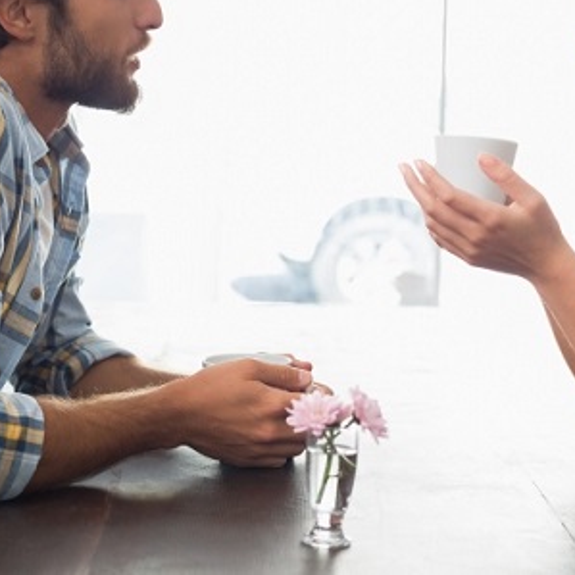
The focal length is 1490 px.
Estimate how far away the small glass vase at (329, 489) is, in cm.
122.6
